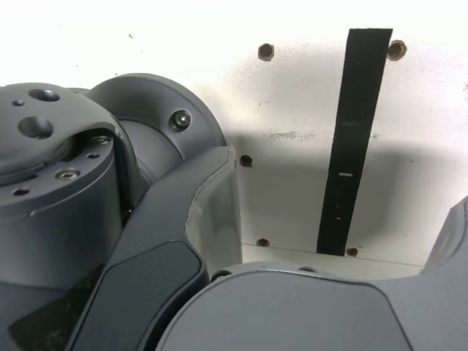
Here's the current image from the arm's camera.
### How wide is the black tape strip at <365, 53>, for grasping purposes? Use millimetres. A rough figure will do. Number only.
20

